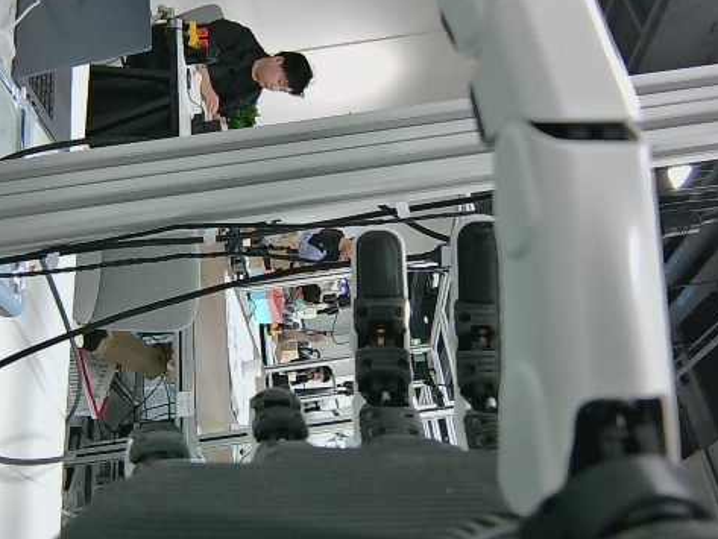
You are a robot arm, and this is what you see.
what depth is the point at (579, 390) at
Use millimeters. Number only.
76
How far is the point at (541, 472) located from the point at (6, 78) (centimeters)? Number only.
90.7
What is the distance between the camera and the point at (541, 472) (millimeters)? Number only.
78
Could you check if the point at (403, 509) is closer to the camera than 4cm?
Nope.
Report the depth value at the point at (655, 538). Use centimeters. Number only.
7.1
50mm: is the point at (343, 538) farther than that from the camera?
Yep.
